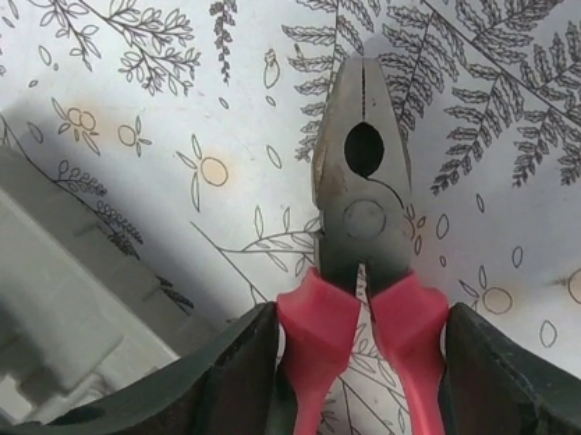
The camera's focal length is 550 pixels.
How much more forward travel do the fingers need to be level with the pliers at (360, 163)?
14 mm
